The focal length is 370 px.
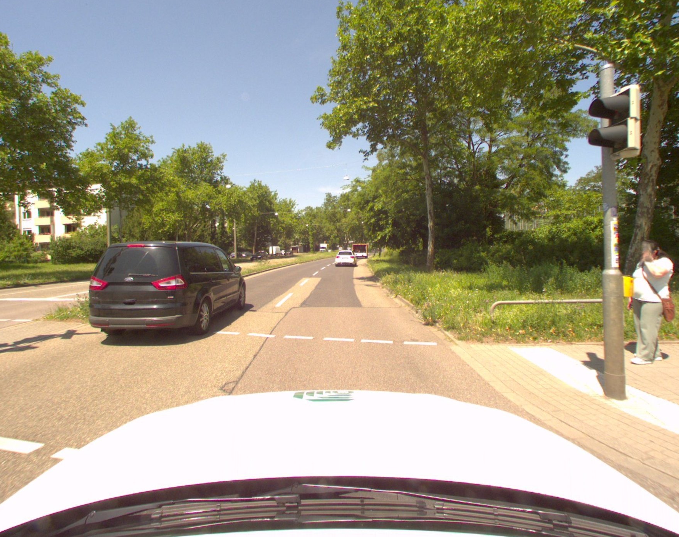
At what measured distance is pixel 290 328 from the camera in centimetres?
698

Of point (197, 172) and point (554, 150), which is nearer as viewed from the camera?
point (554, 150)

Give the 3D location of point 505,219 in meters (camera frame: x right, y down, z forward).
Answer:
(12.03, -3.52, 27.81)

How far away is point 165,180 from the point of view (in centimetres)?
3108

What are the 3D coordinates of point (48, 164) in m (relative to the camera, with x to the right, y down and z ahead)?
(-18.75, -6.62, 22.72)

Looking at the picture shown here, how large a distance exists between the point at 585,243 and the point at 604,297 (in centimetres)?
971

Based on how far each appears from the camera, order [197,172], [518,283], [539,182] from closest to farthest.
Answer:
[518,283]
[539,182]
[197,172]

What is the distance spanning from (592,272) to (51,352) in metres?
11.0

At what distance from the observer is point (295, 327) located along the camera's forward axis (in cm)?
706

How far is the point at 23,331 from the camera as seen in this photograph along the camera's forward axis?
6.53 metres

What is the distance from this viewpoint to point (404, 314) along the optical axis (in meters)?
8.35

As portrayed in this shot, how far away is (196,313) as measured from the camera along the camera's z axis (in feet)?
20.8

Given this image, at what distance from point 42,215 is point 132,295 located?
71224mm

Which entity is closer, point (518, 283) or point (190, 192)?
point (518, 283)

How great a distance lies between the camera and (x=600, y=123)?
138 inches

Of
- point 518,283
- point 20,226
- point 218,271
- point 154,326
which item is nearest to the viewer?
point 154,326

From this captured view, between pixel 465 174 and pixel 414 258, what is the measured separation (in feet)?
22.6

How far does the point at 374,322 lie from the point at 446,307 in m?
1.47

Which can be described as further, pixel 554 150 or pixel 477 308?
pixel 554 150

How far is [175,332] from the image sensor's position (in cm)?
561

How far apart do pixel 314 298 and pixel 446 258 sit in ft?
40.3

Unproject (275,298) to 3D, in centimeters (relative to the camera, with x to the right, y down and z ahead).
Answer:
(-194, 87, 1118)

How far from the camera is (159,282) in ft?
17.0
